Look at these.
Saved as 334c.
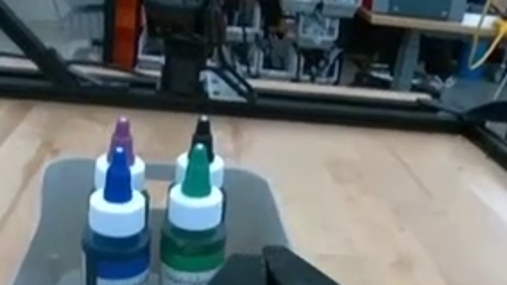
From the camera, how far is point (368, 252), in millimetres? 462 mm
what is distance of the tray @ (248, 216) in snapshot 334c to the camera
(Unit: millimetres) 363 mm
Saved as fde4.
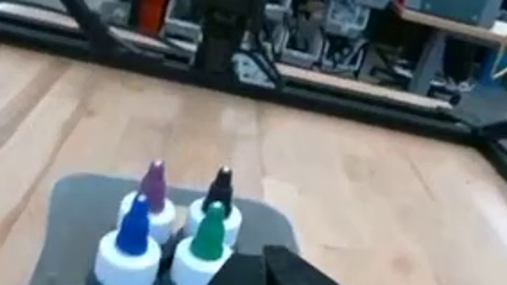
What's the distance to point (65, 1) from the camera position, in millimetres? 703 mm
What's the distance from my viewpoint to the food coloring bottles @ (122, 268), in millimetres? 251 mm
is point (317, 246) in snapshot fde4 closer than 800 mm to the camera yes
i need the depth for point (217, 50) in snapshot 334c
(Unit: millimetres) 730 mm
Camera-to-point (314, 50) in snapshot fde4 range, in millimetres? 2378 mm
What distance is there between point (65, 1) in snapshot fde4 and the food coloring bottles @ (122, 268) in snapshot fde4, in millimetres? 534 mm
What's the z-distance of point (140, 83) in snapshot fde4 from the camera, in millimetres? 708 mm
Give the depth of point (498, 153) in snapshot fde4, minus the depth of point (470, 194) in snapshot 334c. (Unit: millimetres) 165 mm
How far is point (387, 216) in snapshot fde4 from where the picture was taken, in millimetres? 559 mm
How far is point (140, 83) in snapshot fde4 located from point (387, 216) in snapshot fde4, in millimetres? 334 mm
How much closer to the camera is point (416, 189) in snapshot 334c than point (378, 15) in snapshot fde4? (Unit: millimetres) 1744 mm
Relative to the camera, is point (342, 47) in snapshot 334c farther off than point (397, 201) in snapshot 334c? yes
